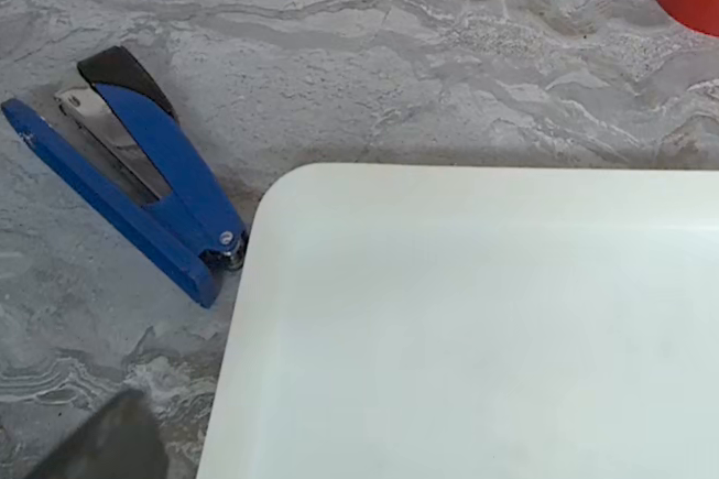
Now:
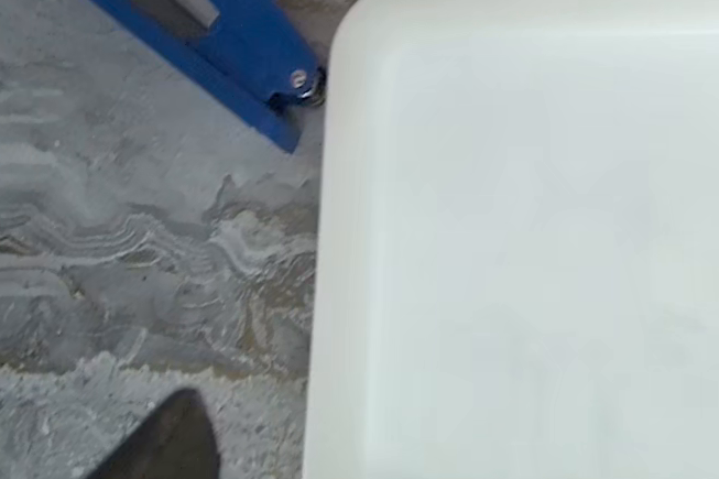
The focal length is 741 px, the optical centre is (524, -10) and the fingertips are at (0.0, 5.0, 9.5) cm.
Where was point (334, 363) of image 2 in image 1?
out of view
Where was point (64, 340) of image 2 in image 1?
out of view
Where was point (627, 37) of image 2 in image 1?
[484, 224]
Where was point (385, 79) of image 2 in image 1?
[297, 238]
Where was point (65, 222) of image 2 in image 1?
out of view
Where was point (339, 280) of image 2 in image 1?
[232, 410]
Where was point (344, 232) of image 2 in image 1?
[243, 365]
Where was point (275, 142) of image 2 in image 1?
[196, 300]
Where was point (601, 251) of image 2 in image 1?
[452, 392]
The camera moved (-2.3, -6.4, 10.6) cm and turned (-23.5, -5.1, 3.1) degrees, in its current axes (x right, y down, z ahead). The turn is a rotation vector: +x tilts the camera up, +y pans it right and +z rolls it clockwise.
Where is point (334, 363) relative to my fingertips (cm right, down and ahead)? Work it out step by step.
In image 1: out of view, so can't triangulate
Depth by eye ≈ 23.8 cm
Right of the camera ≈ -6.1 cm
Down from the camera ≈ 11.2 cm
From the fingertips = (right, down, depth) - fingertips = (-6.1, 11.2, 23.8) - (0.0, 5.0, 9.5) = (-6.1, 6.2, 14.3) cm
Would the fingertips close on that exact spot? no
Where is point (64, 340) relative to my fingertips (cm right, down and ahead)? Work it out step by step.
In image 1: out of view, so can't triangulate
Depth by eye ≈ 27.2 cm
Right of the camera ≈ -16.9 cm
Down from the camera ≈ 12.0 cm
From the fingertips = (right, down, depth) - fingertips = (-16.9, 12.0, 27.2) - (0.0, 5.0, 9.5) = (-16.9, 7.0, 17.7) cm
Would the fingertips close on that exact spot? no
